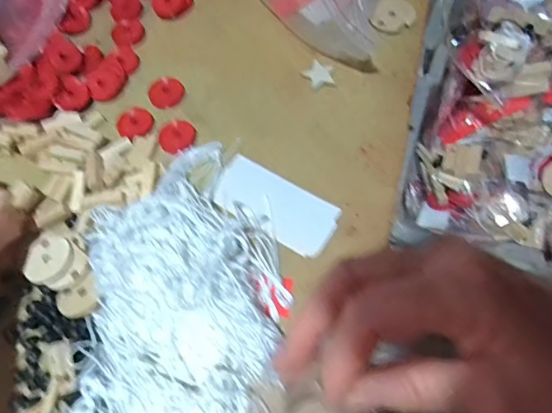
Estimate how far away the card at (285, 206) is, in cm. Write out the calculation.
Endpoints: (218, 178), (330, 238)
True size ≈ 9.1 cm
Apparent size = √((330 − 218)² + (238 − 178)²) = 127 px
Focal length ≈ 490 px
Distance = focal length × true size ÷ apparent size = 490 × 9.1 ÷ 127 = 35.1 cm
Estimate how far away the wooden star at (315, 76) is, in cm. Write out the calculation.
Endpoints: (312, 61), (335, 84)
True size ≈ 2.6 cm
Apparent size = √((335 − 312)² + (84 − 61)²) = 33 px
Distance = focal length × true size ÷ apparent size = 490 × 2.6 ÷ 33 = 38.6 cm
